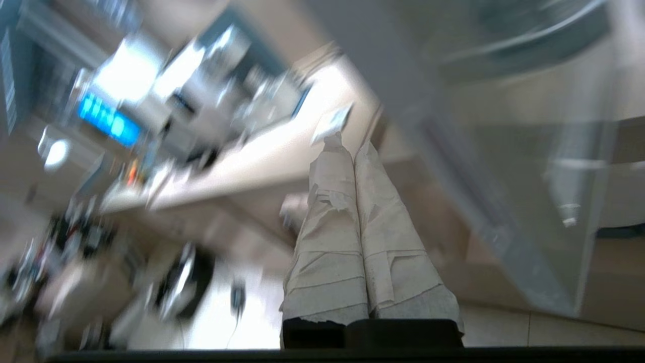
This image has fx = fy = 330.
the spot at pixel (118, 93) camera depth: 1.40 metres
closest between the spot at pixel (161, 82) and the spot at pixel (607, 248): the spot at pixel (607, 248)
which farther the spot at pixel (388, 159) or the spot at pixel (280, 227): the spot at pixel (280, 227)
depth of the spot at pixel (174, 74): 1.38 metres
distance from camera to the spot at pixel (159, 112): 1.42 metres
